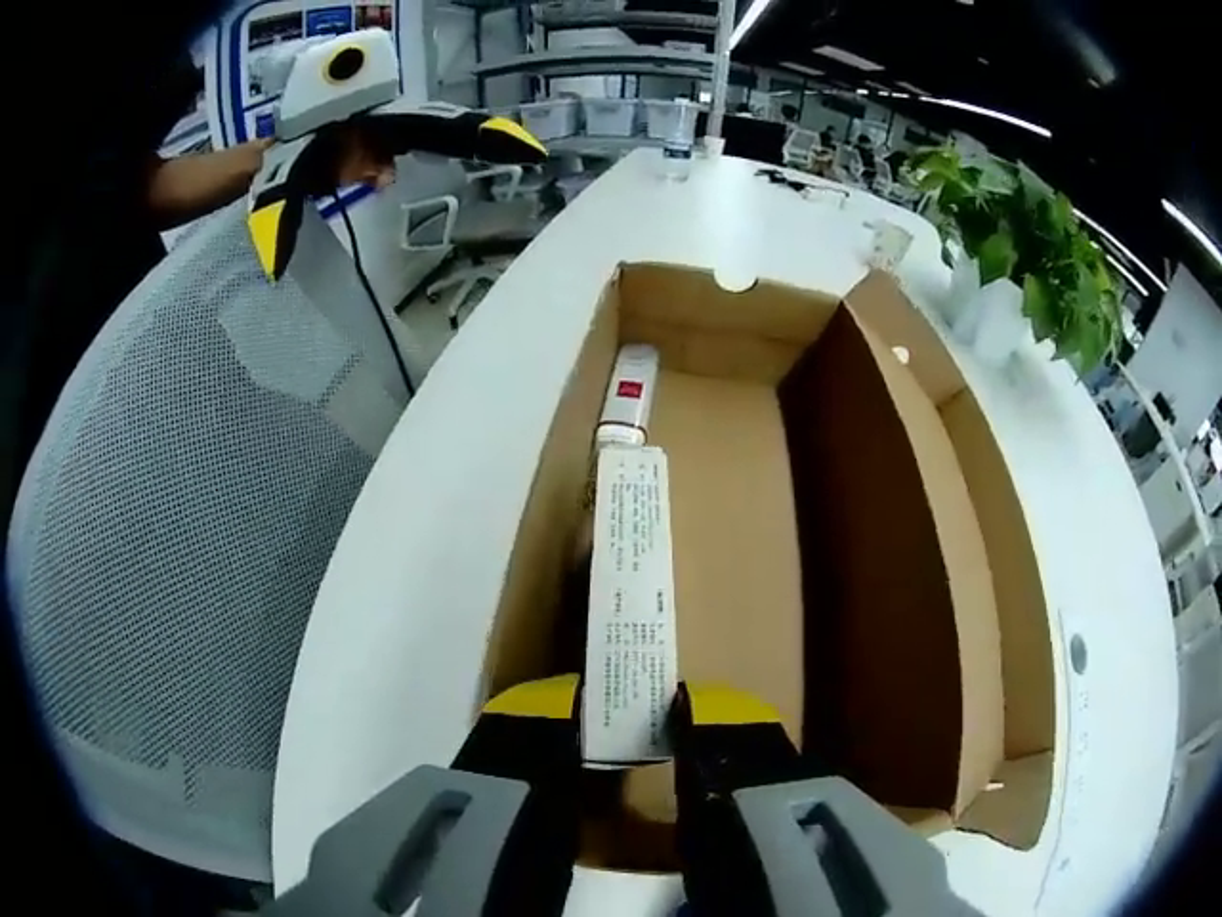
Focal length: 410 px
Estimate the true distance between the red label at pixel (631, 392) and the long white printed packet at pixel (631, 593). [mm] Roughly is fine.
Answer: 149
Say which is nearer to the lens: the long white printed packet at pixel (631, 593) or the red label at pixel (631, 392).
Answer: long white printed packet
Does the long white printed packet at pixel (631, 593) measure less than 40 millimeters from side to side?
Answer: yep
